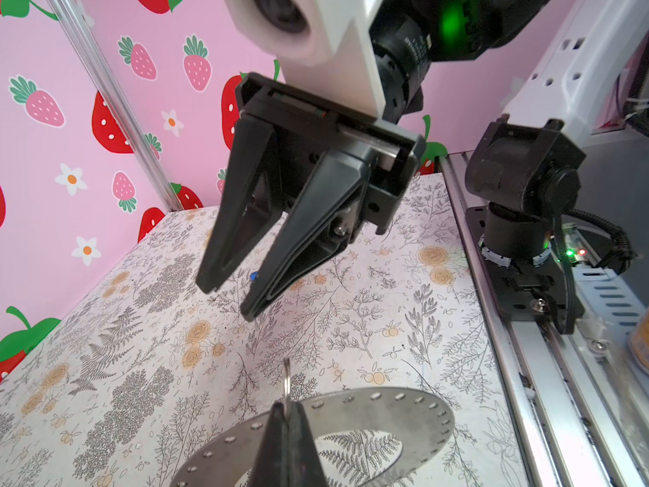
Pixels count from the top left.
Query: If you measured from the camera, would the point at x=540, y=411 or the point at x=141, y=51 be closer?
Result: The point at x=540, y=411
Query: What is the depth value of the point at x=401, y=284?
Result: About 39.6 cm
Query: how far apart the point at x=540, y=411 and the point at x=320, y=112
Result: About 29.2 cm
